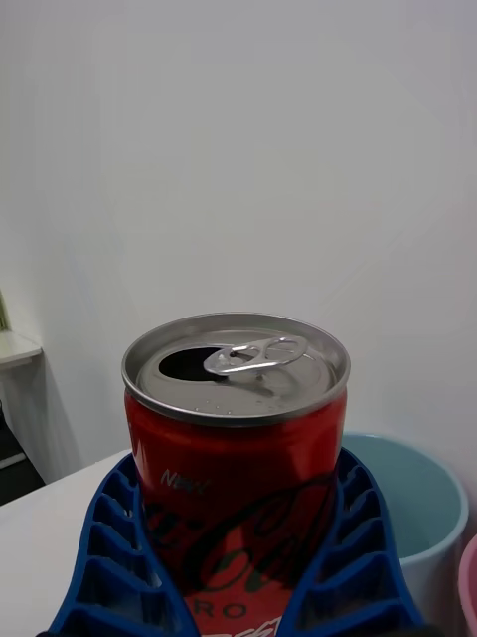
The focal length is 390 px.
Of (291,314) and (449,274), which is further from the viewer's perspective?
(291,314)

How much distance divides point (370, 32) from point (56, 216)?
846mm

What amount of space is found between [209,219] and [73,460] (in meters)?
1.19

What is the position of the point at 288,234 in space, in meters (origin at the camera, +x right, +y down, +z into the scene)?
(0.059, -0.094, 0.423)

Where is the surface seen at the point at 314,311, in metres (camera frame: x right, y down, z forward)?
(0.085, -0.011, 0.418)

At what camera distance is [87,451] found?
1.21m

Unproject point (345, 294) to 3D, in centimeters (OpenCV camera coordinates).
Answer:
(10.9, -2.7, 38.4)

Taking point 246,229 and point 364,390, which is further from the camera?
point 246,229

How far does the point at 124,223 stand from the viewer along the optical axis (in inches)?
27.45

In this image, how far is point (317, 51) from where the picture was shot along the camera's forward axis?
1.153 feet

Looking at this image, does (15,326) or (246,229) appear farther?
(15,326)

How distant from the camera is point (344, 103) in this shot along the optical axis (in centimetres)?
34.3

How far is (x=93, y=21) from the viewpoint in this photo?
631mm

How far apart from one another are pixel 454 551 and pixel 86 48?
0.85 m

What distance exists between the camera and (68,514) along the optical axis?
0.67 metres

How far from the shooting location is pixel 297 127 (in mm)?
385

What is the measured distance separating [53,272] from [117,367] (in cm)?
39.1

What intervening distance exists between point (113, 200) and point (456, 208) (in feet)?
1.92

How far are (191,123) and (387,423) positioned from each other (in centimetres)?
42.8

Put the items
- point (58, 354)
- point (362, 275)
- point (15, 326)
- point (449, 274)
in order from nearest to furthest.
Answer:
point (449, 274) → point (362, 275) → point (58, 354) → point (15, 326)

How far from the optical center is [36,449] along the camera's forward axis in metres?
1.87

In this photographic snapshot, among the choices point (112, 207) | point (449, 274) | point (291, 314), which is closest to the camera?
point (449, 274)

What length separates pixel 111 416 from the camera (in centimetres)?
97.6
